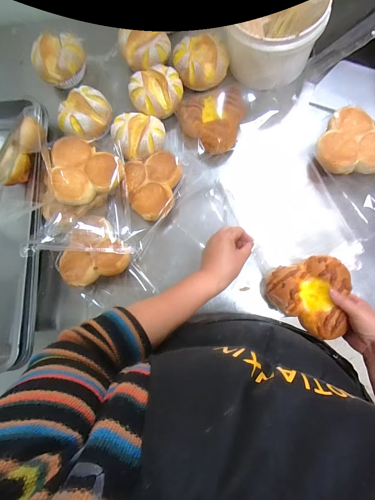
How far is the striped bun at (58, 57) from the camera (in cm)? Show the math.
Opposite edges: (61, 33), (61, 89)
True size ≈ 13.5 cm
Size in pixels = 89 − 33 = 56 px
Focal length ≈ 260 px
Depth = focal length × true size / size in pixels = 260 × 13.5 / 56 = 62.7 cm
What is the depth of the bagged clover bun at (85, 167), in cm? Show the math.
Opposite edges: (48, 172), (123, 172)
True size ≈ 15.2 cm
Size in pixels = 123 − 48 = 75 px
Depth = focal length × true size / size in pixels = 260 × 15.2 / 75 = 52.7 cm
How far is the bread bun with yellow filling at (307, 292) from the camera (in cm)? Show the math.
Opposite edges: (263, 288), (352, 288)
True size ≈ 15.6 cm
Size in pixels = 352 − 263 = 89 px
Depth = focal length × true size / size in pixels = 260 × 15.6 / 89 = 45.6 cm
